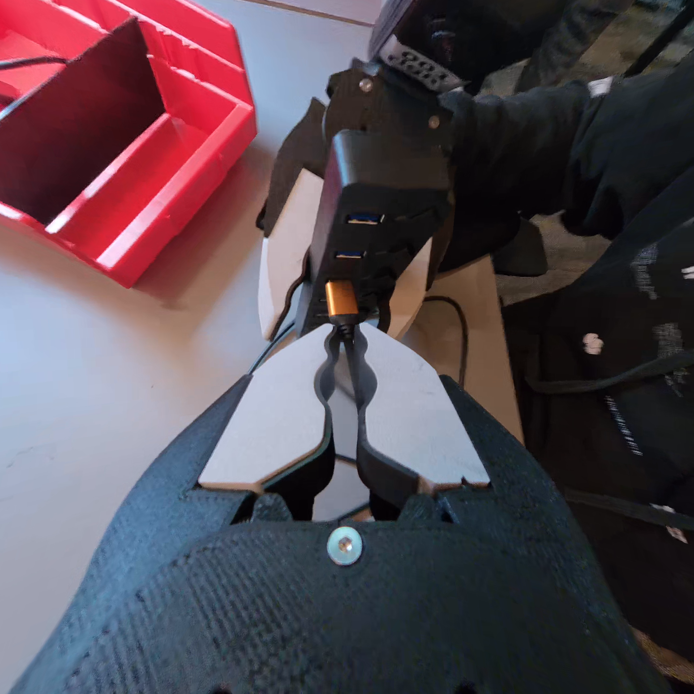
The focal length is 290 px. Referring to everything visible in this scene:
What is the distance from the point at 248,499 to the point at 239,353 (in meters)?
0.216

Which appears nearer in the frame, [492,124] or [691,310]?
[691,310]

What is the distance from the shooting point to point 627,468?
0.231 m

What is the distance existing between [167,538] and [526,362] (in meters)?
0.338

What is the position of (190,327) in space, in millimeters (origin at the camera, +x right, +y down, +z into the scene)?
(-140, -18, 260)

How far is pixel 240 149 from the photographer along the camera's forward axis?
279 mm

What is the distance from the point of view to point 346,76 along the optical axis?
0.143 meters

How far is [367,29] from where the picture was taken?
0.407 meters

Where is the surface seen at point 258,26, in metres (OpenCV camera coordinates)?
(-0.113, -0.407, 0.371)

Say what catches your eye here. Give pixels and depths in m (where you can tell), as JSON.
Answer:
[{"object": "black glove", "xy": [518, 150], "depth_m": 0.282}, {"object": "thin black usb cable", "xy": [351, 360]}, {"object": "black hub", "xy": [371, 210], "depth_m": 0.105}, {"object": "desk", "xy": [112, 375], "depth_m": 0.238}, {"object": "red divided bin", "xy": [124, 150], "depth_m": 0.287}, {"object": "orange plug", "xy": [339, 298], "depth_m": 0.139}]

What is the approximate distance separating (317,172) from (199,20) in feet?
0.680

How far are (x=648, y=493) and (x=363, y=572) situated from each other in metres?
0.294

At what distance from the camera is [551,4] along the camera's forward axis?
8.0 cm

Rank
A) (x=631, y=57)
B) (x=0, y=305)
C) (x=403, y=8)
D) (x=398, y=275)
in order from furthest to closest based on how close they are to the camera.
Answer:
(x=631, y=57) → (x=0, y=305) → (x=398, y=275) → (x=403, y=8)

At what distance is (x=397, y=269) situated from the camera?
0.147 metres

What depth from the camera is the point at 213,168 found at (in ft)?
0.840

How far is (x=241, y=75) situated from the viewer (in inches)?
9.77

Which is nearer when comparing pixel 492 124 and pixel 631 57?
pixel 492 124
